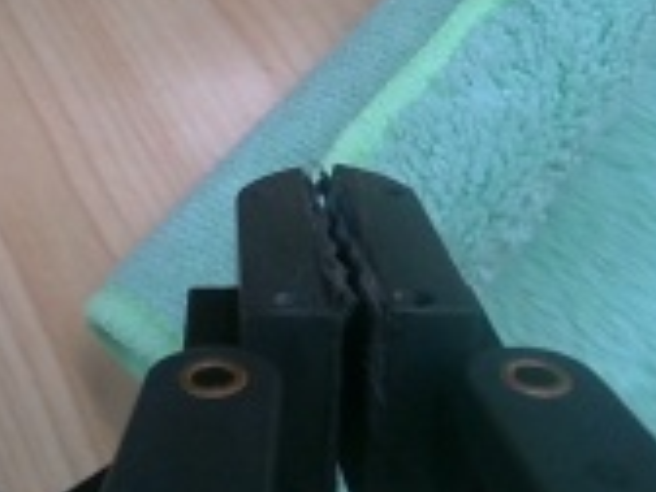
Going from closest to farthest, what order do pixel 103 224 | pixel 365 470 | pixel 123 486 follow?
pixel 123 486, pixel 365 470, pixel 103 224

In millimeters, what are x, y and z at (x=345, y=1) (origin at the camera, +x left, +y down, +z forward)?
(-4, -57, 197)

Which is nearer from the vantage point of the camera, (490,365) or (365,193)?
(490,365)

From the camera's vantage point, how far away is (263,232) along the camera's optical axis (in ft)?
0.300

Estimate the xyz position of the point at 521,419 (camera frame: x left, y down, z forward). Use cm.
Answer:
(-1.5, 1.3, 6.8)

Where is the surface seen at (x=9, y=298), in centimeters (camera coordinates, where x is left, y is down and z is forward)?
(6.2, 1.0, 16.2)

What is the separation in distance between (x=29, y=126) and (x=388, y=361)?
5.01 inches

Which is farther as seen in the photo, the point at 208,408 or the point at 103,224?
the point at 103,224

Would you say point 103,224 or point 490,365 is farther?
point 103,224

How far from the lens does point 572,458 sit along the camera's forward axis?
64mm

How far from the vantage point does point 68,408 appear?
0.505 feet

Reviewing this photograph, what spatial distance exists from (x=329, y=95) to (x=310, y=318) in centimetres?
11.3

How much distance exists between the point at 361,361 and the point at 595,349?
0.101 m

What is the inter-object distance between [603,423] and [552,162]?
4.67 inches

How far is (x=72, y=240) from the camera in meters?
0.168

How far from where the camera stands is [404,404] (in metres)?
0.079

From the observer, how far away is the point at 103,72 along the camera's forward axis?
184 millimetres

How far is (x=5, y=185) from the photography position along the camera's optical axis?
0.562 feet

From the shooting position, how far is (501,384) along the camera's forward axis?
7.2 centimetres

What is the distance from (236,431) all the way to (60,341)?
0.103m

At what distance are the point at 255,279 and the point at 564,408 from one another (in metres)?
0.030

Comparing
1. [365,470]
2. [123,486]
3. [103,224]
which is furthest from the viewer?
[103,224]

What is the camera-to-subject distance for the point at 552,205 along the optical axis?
0.599ft
